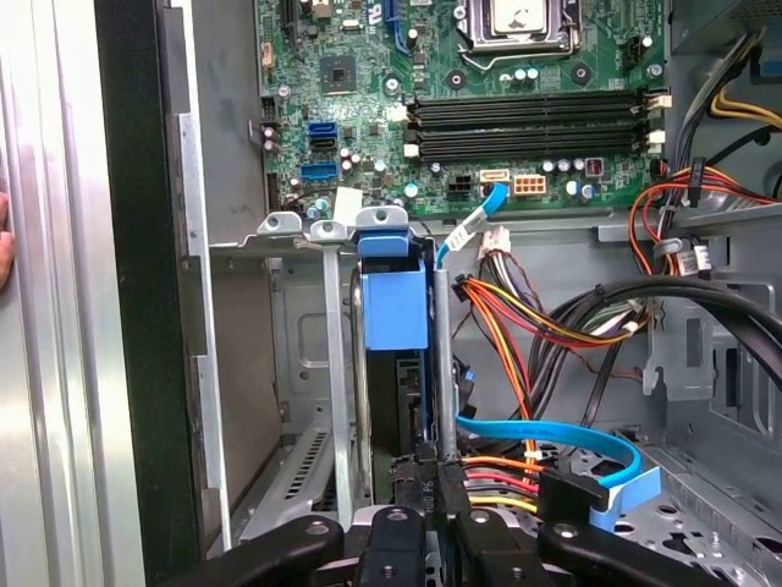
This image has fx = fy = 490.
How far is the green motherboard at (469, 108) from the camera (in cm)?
29.2
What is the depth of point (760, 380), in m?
0.269
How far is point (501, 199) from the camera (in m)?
0.260
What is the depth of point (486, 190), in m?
0.294
